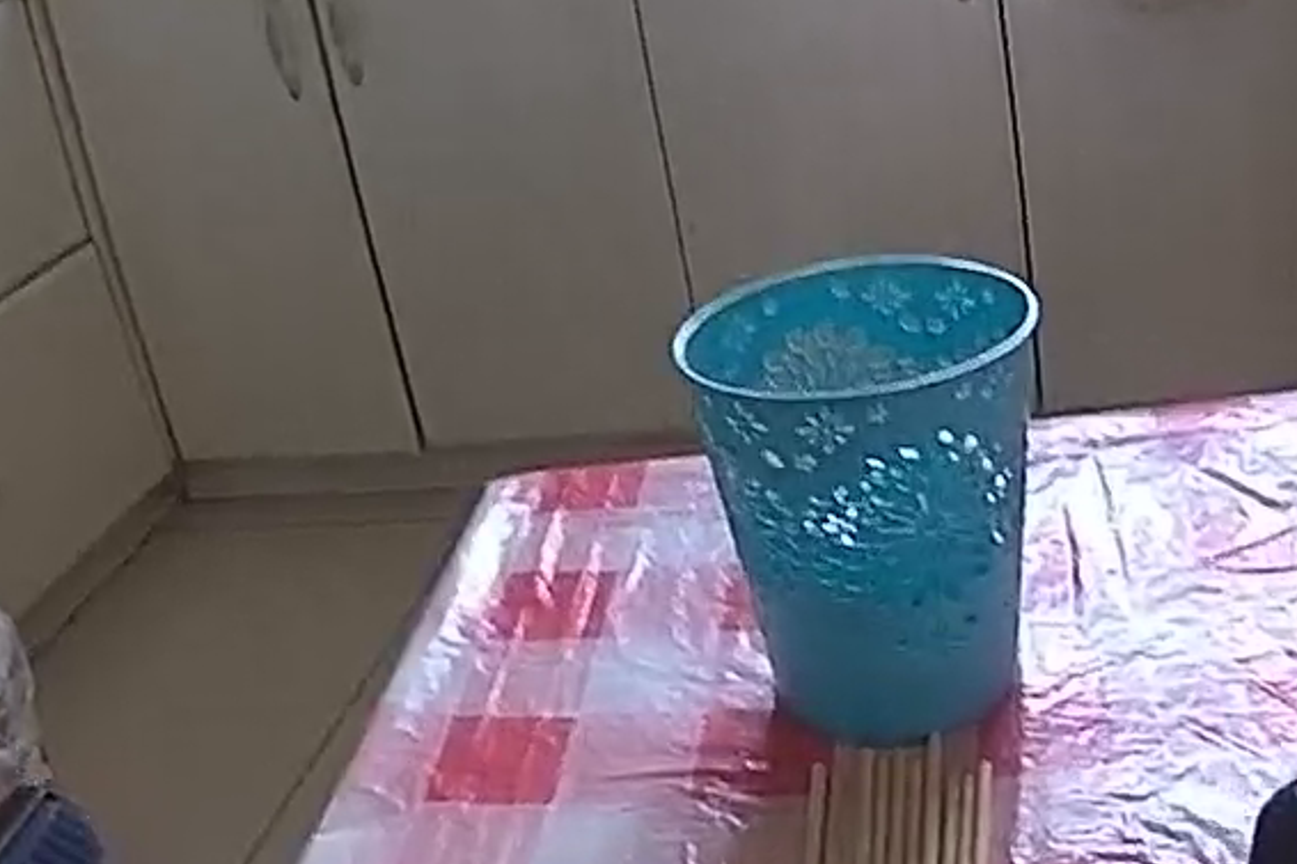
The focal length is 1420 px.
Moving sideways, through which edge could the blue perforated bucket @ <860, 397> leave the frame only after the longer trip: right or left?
Left.
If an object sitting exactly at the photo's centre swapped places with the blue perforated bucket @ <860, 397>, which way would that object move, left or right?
Right.
